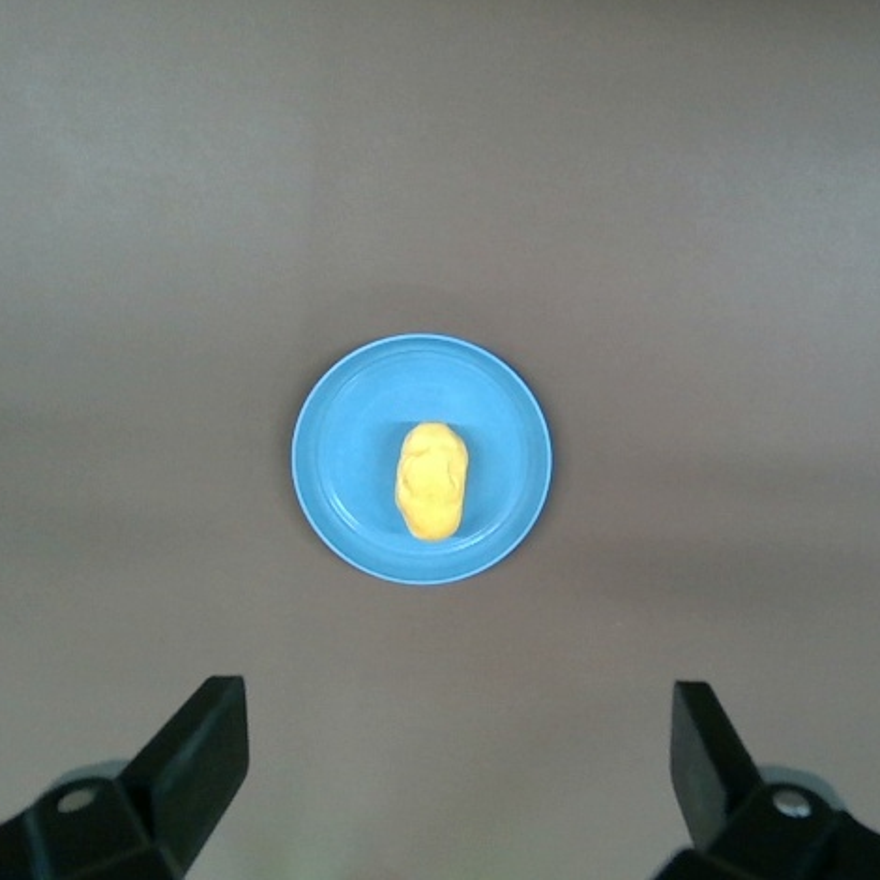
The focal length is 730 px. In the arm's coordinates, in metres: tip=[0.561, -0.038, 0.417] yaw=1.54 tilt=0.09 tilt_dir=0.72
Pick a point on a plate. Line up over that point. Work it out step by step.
Plate: at (500, 422)
Where the gripper would land: (463, 417)
Gap right in the picture ≈ 0.028 m
Gap up in the picture ≈ -0.004 m
Picture right, in the arm's axes = (cos(yaw), sin(yaw)) = (cos(1.54), sin(1.54)) = (0.031, 1.000)
Picture up, in the arm's axes = (-sin(yaw), cos(yaw)) = (-1.000, 0.031)
Move = gap right × picture right + gap up × picture up = 0.028 × (0.031, 1.000) + (-0.004) × (-1.000, 0.031) = (0.005, 0.028) m
New position = tip + move = (0.561, -0.038) + (0.005, 0.028) = (0.566, -0.010) m
Length of the move = √(0.005² + 0.028²) = 0.028 m
Lined up to begin with (within 0.02 m)? 0.028 ≥ 0.02, so no
